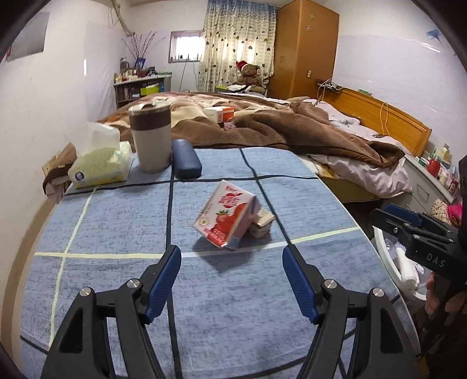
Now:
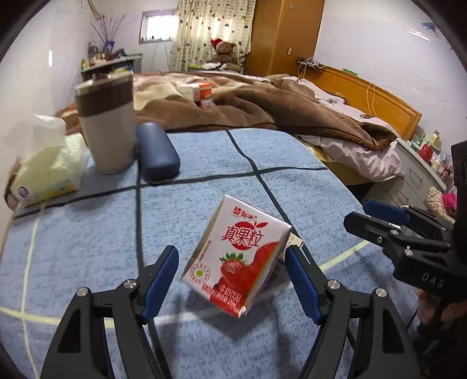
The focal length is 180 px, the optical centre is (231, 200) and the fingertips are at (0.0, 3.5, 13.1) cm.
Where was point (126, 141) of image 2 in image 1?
[164, 152]
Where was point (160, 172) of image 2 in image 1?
[187, 173]
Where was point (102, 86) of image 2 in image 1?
[149, 112]
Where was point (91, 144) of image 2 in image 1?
[138, 150]
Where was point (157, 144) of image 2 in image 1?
[185, 155]
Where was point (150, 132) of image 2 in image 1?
[181, 146]
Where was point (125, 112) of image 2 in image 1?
[165, 130]
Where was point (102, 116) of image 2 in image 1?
[149, 132]
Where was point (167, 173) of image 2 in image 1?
[192, 175]
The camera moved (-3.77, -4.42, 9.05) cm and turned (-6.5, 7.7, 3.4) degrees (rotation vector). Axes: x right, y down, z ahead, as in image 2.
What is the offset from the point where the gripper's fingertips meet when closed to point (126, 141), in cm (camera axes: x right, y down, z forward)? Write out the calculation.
Same point in image 1: (164, 152)
Lens distortion: too large to triangulate
Depth: about 20.4 cm
Right of the camera: about -14.1 cm
Down from the camera: about -8.0 cm
From the fingertips = (right, down, depth) - fingertips = (-14.1, -8.0, 20.4) - (0.0, 3.5, 13.1) = (-14.1, -11.5, 7.3) cm
If I closed now, would that point be between the fingertips? no
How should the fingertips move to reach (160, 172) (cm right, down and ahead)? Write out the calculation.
Same point in image 1: (187, 173)
Lens distortion: small
Corrected for the turn = (187, 173) rotated by (6.5, -7.7, -3.4) degrees = (157, 154)
Disparity in y = 154 - 172 = -18 px
Pixels from centre = 154 - 200 = -46 px
Depth = (focal length * move down - pixels from centre * move ahead) / disparity = (180 * (-4.42) - (-46) * 9.05) / (-18) = (-795.6 - (-416.3)) / (-18) = -379.3 / (-18) = 21.1 cm
Right of the camera: about -8.9 cm
Down from the camera: about -3.6 cm
From the fingertips = (right, down, depth) - fingertips = (-8.9, -3.6, 21.1) - (0.0, 3.5, 13.1) = (-8.9, -7.1, 8.0) cm
If I closed now, would that point be between the fingertips? no
